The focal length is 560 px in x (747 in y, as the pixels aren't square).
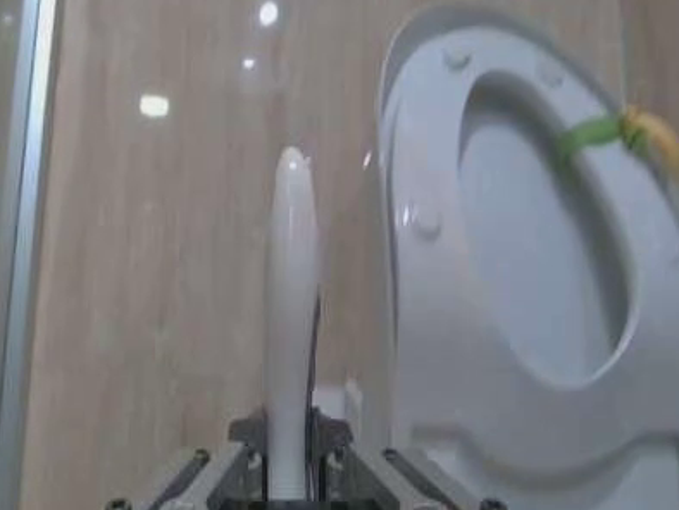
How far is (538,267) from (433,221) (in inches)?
6.94

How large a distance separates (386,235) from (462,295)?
3.59 inches

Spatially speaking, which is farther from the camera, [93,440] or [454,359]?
[93,440]

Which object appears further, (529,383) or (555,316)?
(555,316)

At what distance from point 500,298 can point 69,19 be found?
75.0cm

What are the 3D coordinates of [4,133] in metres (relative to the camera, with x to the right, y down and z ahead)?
(-0.500, -0.136, 0.776)

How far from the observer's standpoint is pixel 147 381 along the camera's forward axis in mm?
837

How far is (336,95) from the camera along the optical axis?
1025 millimetres

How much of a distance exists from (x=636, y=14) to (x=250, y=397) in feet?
3.196

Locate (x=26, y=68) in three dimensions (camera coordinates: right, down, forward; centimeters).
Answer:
(-49.5, -22.2, 82.8)

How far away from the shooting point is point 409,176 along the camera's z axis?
654mm

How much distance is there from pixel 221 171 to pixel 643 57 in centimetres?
86.2

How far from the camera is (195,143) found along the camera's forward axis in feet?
3.051

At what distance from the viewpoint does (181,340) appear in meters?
0.862

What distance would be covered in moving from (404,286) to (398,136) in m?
0.152

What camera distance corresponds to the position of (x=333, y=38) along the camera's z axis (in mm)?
1035

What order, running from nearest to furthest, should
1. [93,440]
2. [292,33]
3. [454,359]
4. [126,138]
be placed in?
[454,359] < [93,440] < [126,138] < [292,33]

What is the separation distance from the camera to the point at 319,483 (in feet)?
0.581

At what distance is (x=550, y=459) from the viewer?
24.61 inches

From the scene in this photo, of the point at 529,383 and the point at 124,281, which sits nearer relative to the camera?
the point at 529,383

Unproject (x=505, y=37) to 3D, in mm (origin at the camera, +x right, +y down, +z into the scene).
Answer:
(225, -227, 814)

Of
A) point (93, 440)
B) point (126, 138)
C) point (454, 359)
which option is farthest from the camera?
point (126, 138)

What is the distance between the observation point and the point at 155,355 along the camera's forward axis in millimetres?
846
